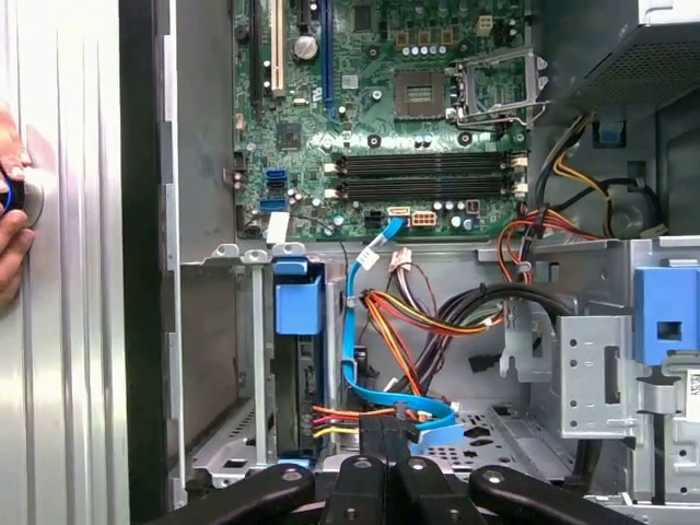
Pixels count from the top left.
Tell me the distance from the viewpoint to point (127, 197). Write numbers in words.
twenty-two centimetres
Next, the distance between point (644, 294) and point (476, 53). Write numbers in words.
twenty-five centimetres
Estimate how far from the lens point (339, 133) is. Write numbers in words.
thirty-seven centimetres
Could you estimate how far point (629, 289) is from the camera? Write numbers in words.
twenty-one centimetres
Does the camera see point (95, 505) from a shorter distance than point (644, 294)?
no
